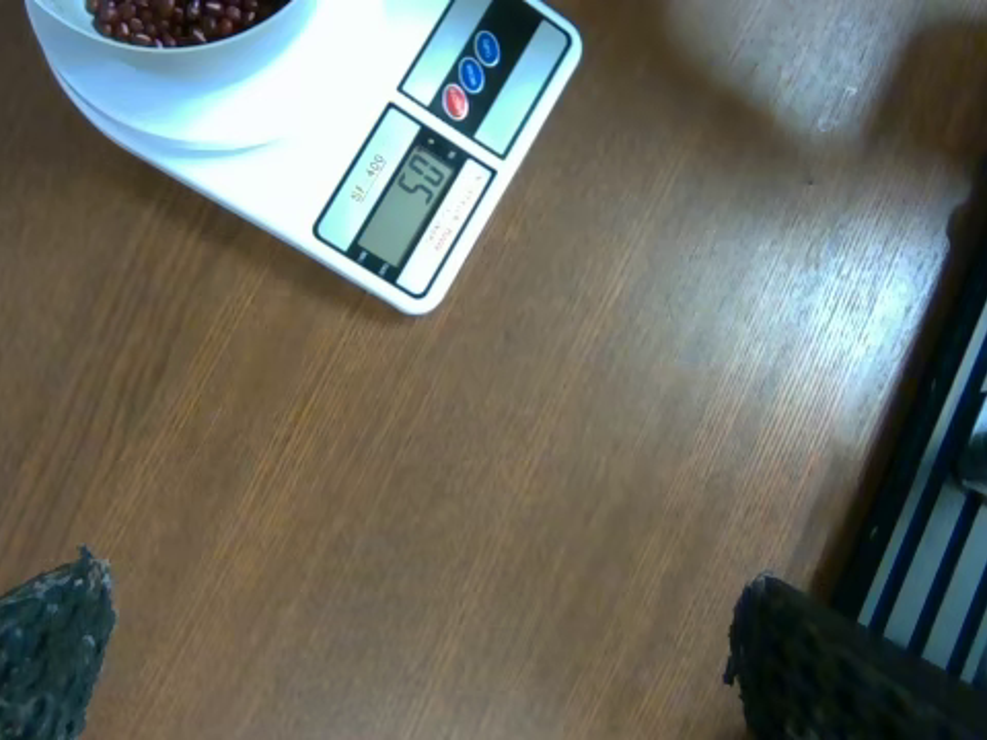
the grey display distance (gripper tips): 22.6 cm
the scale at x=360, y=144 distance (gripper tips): 23.1 cm
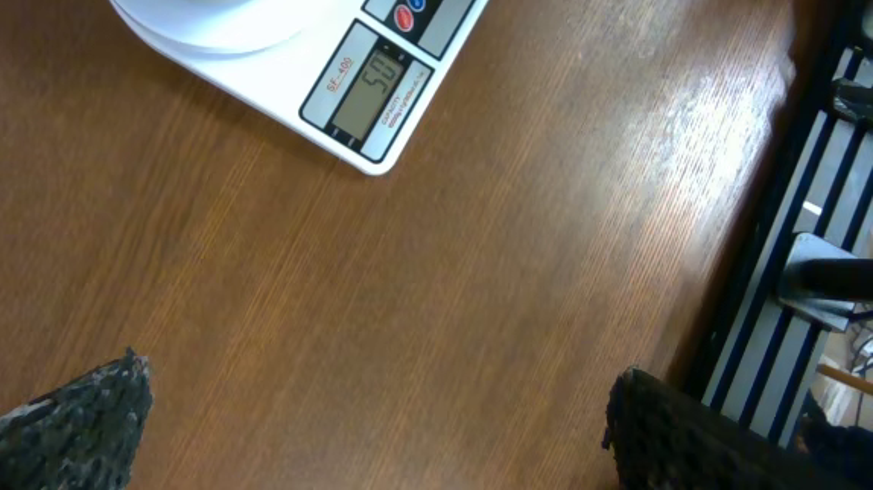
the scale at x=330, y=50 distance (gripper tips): 23.1 cm
